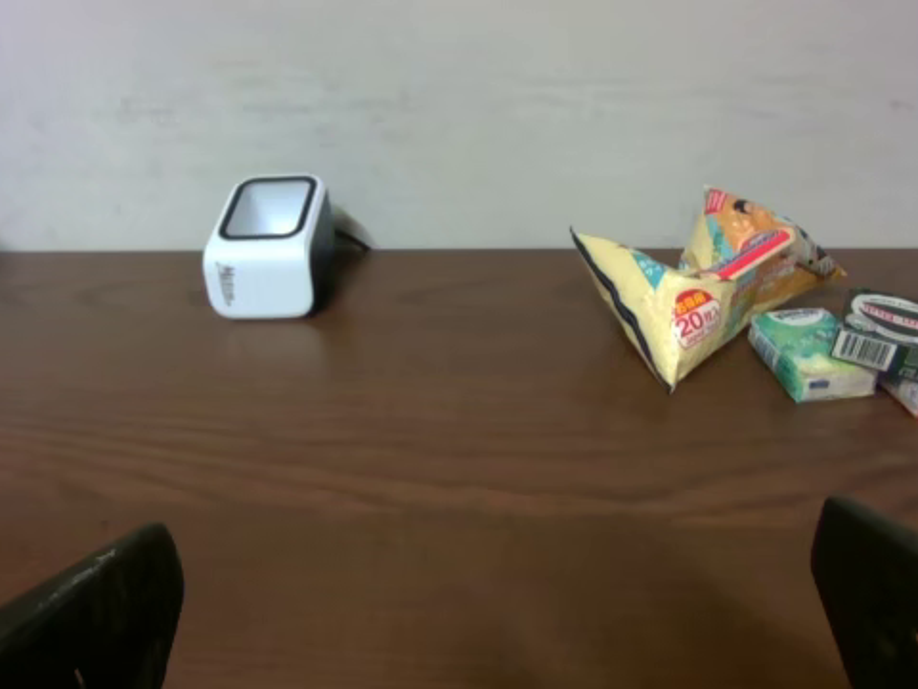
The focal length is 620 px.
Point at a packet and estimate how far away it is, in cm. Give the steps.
Location: (790, 335)
Edges: (777, 310), (843, 397)
Size in pixels = √((843 - 777)² + (397 - 310)²) = 109 px
Actual size ≈ 7.5 cm
Distance from the camera = focal length × actual size / size in pixels = 620 × 7.5 / 109 = 42.7 cm
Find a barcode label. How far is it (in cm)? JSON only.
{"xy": [863, 351], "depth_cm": 37.4}
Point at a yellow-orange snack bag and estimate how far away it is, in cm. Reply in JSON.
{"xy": [752, 261], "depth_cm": 43.2}
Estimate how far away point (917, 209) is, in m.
0.548
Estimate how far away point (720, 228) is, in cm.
45.7
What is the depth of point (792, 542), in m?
0.301
